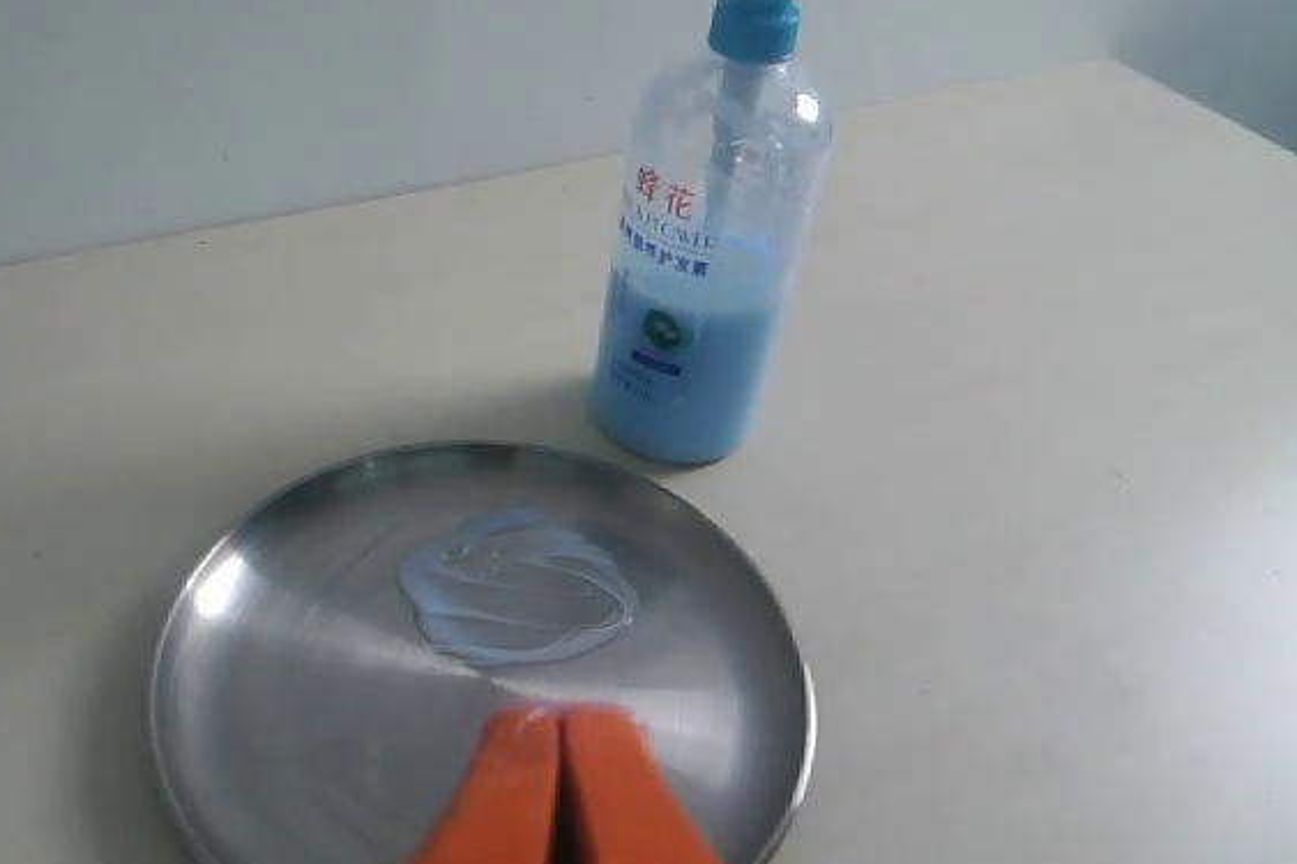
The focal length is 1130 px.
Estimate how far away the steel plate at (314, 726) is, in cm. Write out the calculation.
True span ≈ 25.5 cm
Opposite edges: (153, 728), (788, 629)
Apparent span = √((788 - 153)² + (728 - 629)²) = 643 px
Depth = focal length · true span / apparent span = 1130 · 25.5 / 643 = 44.8 cm
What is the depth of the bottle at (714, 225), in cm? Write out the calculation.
True span ≈ 7.9 cm
Opposite edges: (623, 203), (800, 247)
Apparent span = √((800 - 623)² + (247 - 203)²) = 182 px
Depth = focal length · true span / apparent span = 1130 · 7.9 / 182 = 49.0 cm
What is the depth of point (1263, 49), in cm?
114.2
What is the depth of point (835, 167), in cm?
81.6
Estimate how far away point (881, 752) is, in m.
0.454
